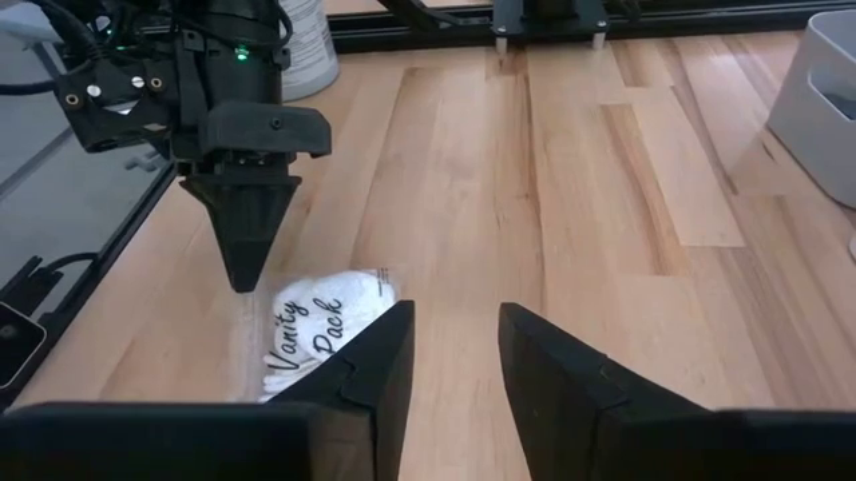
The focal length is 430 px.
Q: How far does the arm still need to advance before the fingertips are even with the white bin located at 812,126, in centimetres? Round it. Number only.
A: 23
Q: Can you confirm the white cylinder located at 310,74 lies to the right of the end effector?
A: no
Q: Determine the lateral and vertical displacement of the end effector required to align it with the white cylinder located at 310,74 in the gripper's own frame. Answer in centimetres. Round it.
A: 13 left / 6 up
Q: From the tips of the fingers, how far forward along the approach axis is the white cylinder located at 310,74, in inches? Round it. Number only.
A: 16
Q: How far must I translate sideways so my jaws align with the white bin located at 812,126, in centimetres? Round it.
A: 27 right
